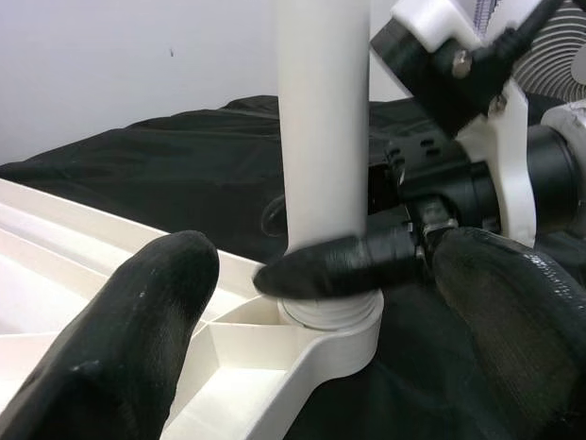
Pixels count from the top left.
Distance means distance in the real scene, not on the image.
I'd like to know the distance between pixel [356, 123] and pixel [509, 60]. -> 2.1 in
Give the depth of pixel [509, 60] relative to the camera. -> 4.6 in
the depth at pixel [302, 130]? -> 5.9 in
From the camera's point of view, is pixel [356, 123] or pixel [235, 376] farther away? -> Pixel [235, 376]
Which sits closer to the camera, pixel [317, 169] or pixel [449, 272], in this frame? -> Pixel [449, 272]
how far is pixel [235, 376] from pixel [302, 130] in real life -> 5.2 in
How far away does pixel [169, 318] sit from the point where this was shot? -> 2.8 in
